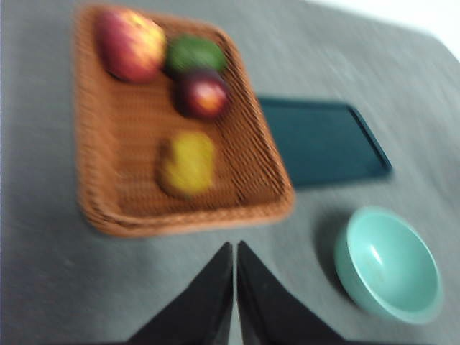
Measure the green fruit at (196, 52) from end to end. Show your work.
Real span: about 6.8 cm
Edge pixels: (168, 54), (222, 52)
Span in pixels = sqrt((222 - 168)^2 + (54 - 52)^2) = 54 px
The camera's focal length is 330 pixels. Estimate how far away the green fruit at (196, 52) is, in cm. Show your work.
Distance from the camera = focal length * real span / span in pixels = 330 * 6.8 / 54 = 41.6 cm
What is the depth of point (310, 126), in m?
0.507
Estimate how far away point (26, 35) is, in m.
0.389
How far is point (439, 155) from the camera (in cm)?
62.1
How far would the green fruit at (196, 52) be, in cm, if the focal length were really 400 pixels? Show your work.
Distance from the camera = focal length * real span / span in pixels = 400 * 6.8 / 54 = 50.4 cm
